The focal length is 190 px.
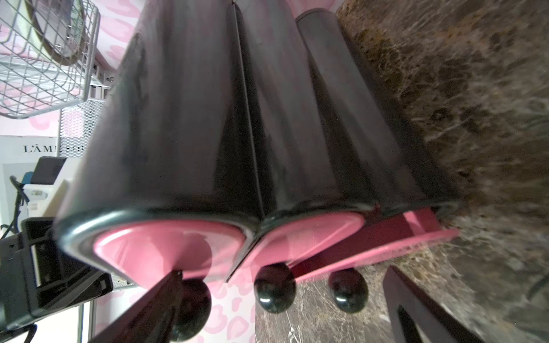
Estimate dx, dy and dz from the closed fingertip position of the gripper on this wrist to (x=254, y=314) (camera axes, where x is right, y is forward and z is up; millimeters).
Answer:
(-56, 480, -347)

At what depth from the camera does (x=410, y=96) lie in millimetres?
145

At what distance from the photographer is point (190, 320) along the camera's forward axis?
0.092 meters

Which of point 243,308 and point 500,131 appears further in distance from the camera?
point 243,308

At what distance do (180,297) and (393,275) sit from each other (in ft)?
0.309

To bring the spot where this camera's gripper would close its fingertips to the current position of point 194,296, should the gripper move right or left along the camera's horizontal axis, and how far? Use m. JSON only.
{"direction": "left", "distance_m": 0.044}

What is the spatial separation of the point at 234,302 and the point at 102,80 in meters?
0.631

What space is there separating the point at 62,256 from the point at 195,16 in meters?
0.186

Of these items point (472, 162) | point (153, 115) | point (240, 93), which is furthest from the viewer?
point (472, 162)

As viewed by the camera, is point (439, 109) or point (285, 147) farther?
point (439, 109)

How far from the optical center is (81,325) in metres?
0.424

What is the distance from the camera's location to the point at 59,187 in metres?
0.192

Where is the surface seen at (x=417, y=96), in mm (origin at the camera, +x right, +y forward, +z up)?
(106, 140, 52)

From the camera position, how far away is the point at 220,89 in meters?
0.080

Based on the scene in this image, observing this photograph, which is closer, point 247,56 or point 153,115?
point 153,115

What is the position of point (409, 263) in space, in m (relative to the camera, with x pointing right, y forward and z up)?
(0.102, 0.142, -0.063)

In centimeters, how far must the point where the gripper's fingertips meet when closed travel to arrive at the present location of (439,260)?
10.7

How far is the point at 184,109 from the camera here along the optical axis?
0.229 feet

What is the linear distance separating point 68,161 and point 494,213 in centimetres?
35.5

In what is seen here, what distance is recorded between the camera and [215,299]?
0.550 meters

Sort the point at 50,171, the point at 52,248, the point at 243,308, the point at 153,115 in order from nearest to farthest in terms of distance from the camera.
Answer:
the point at 153,115 < the point at 52,248 < the point at 50,171 < the point at 243,308

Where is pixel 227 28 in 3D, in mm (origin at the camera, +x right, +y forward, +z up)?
(-24, 105, 73)

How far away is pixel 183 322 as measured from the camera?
0.090 meters

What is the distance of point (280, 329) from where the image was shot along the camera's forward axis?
37.1 cm

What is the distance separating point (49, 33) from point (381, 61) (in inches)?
11.89

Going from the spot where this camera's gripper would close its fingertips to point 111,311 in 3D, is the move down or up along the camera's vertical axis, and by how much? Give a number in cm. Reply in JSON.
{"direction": "down", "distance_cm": 26.5}

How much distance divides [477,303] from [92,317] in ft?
2.178
